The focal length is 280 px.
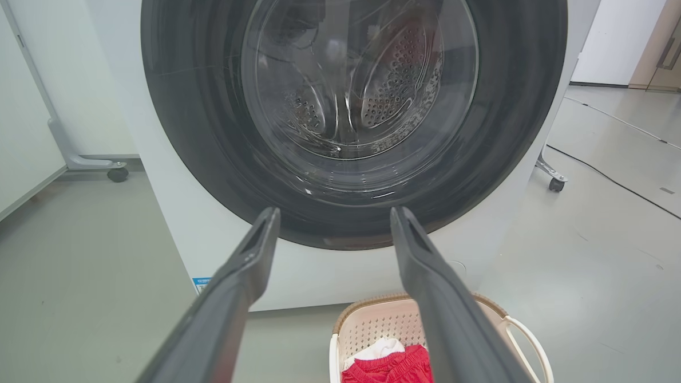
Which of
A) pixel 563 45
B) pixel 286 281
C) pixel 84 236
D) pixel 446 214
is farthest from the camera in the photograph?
pixel 84 236

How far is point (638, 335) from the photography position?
0.621 m

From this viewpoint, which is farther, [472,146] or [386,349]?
[386,349]

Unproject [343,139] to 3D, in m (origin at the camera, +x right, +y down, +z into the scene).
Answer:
(0.006, -0.078, 0.432)

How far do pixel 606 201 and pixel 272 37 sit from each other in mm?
1539

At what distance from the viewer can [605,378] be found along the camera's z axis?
0.523 metres

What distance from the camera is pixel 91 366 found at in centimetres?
45.5

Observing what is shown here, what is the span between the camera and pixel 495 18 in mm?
319

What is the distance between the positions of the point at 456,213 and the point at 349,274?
22.1 centimetres

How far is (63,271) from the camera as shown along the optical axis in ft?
2.031

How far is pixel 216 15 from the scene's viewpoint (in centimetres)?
28.4

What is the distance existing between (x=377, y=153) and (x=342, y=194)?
0.284 ft

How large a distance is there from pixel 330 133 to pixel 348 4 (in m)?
0.163

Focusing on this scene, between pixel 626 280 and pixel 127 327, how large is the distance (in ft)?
4.284

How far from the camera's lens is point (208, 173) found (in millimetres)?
370

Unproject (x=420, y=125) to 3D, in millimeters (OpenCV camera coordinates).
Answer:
(121, -98, 425)

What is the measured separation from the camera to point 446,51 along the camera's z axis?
1.201 feet

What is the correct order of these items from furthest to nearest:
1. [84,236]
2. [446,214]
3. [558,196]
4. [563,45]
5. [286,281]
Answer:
[558,196] > [84,236] > [286,281] > [446,214] > [563,45]

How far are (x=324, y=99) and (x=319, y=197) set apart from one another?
140 millimetres

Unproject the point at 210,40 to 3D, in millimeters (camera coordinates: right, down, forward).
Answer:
(-137, -160, 297)

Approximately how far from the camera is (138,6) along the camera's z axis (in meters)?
0.281

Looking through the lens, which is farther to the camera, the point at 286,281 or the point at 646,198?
the point at 646,198

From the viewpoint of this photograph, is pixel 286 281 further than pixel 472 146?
Yes
